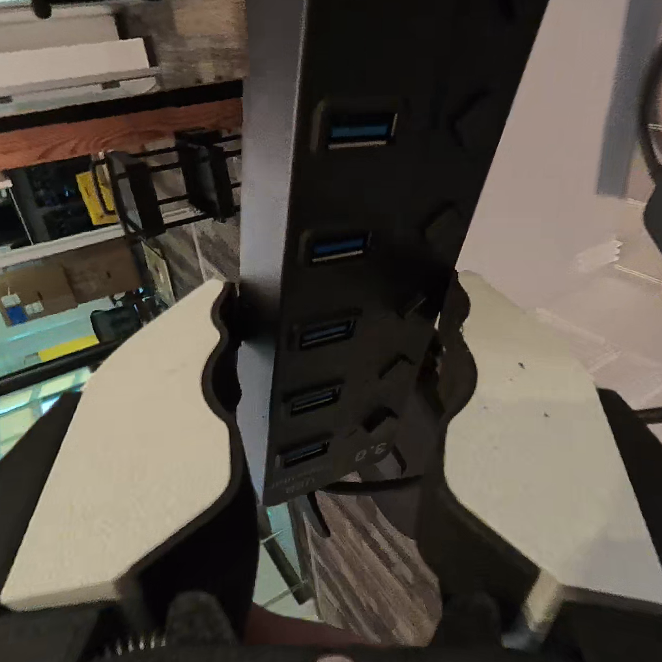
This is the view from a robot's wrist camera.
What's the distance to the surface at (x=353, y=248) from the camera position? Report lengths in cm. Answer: Looking through the camera, the surface at (x=353, y=248) is about 10.1 centimeters away.
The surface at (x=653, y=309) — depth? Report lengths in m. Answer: The camera sees the surface at (x=653, y=309) at a depth of 0.237 meters.
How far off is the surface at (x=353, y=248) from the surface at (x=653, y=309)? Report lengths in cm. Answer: The surface at (x=353, y=248) lies at a distance from the surface at (x=653, y=309) of about 19.8 centimeters.
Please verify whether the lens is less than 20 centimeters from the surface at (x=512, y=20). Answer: yes
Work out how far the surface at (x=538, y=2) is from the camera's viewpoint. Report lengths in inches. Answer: From the viewpoint of this photo, the surface at (x=538, y=2) is 3.2 inches away.
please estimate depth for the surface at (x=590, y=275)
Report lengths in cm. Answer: In camera coordinates, the surface at (x=590, y=275) has a depth of 26.4 centimeters.
